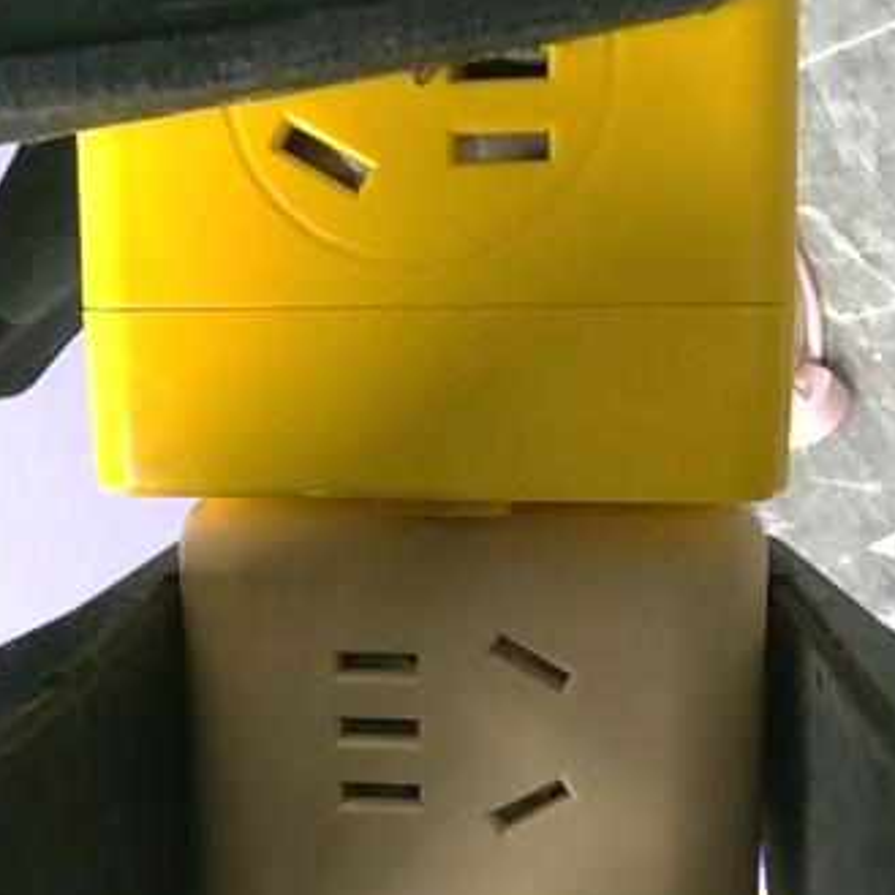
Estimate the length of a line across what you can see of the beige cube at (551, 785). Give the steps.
Actual size ≈ 5.4 cm
Endpoints: (196, 780), (756, 788)
Size in pixels = √((756 − 196)² + (788 − 780)²) = 560 px
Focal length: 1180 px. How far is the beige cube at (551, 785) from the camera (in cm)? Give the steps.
Distance = focal length × actual size ÷ size in pixels = 1180 × 5.4 ÷ 560 = 11.4 cm
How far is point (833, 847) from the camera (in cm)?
10.2
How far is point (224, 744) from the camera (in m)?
0.112
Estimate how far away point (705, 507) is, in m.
0.108
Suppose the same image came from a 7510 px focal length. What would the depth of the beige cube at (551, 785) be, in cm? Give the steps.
Distance = focal length × actual size ÷ size in pixels = 7510 × 5.4 ÷ 560 = 72.4 cm
